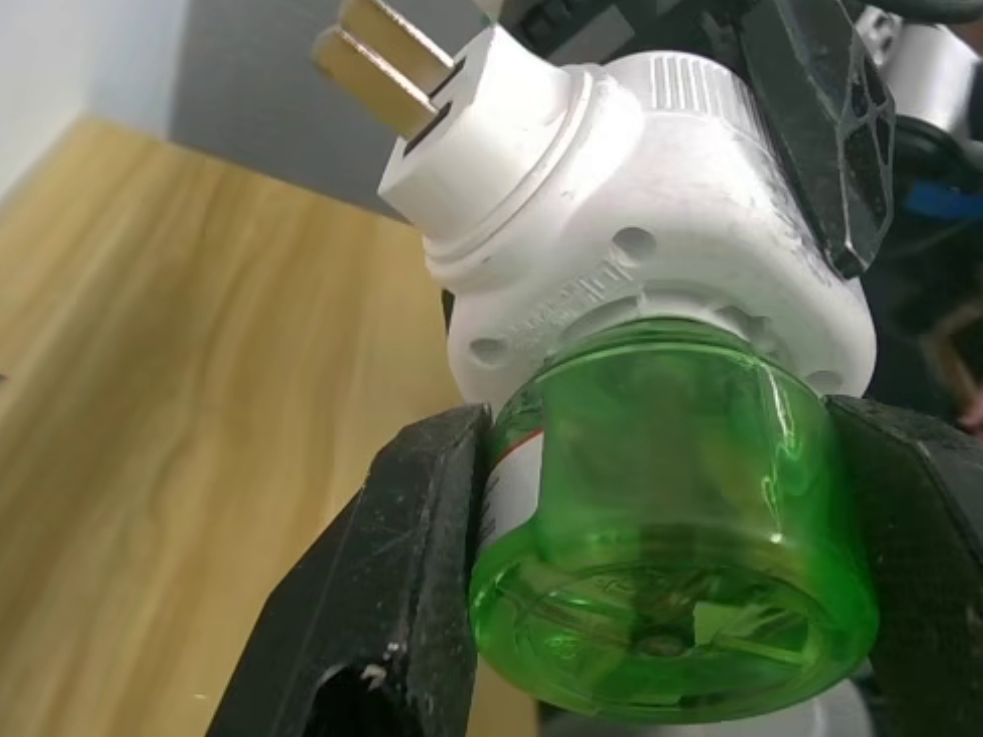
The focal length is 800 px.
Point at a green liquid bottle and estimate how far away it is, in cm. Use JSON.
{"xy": [675, 526], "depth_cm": 6.9}
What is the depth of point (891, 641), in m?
0.076
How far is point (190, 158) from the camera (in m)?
0.500
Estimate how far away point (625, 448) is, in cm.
7.5
